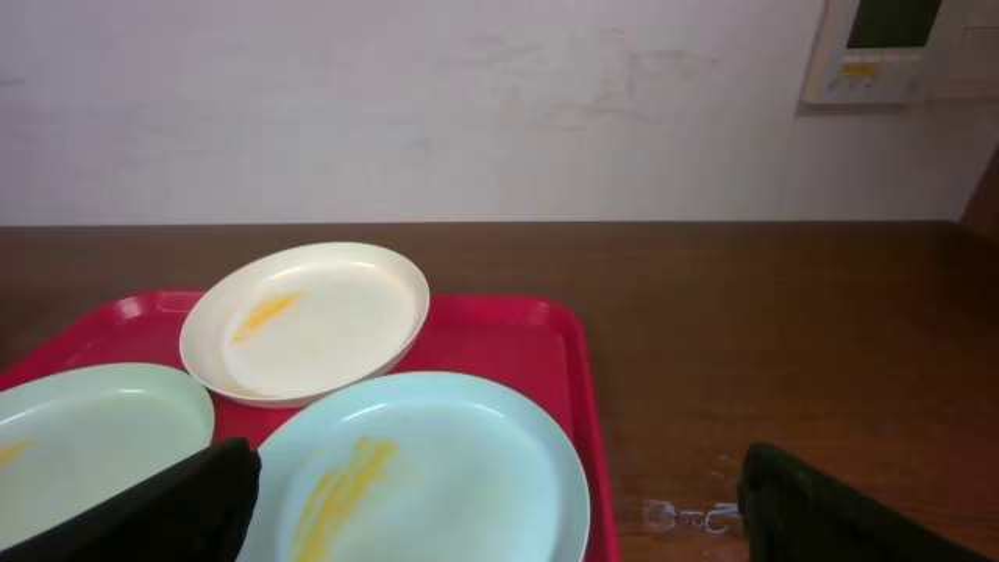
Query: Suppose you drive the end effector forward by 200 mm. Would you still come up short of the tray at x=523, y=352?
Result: yes
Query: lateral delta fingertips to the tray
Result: 20 mm right
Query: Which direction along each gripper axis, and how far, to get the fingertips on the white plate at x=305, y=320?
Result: 156 mm left, then 130 mm down, then 287 mm forward
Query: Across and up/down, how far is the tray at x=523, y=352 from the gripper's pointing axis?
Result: 20 mm right, then 144 mm down
